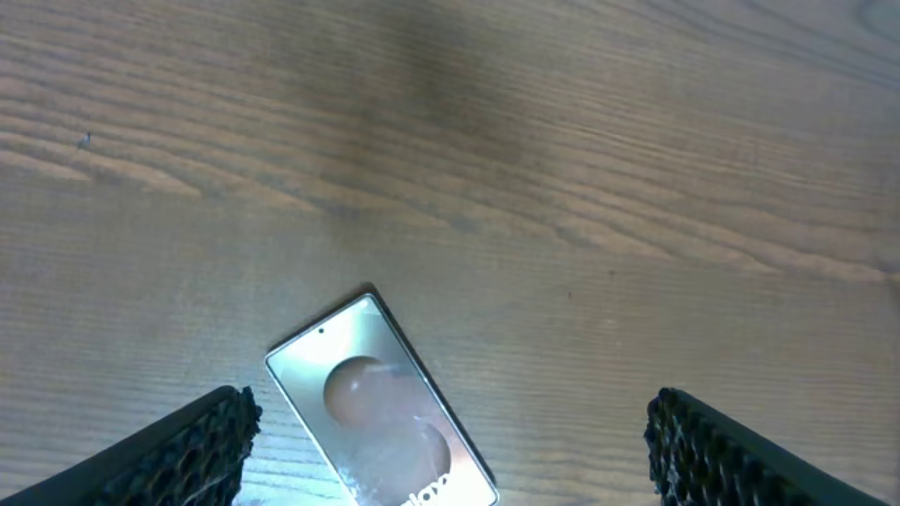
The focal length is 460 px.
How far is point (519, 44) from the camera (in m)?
0.344
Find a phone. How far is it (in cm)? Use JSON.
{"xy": [355, 381], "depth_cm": 28.6}
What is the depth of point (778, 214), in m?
0.384
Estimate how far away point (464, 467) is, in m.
0.295
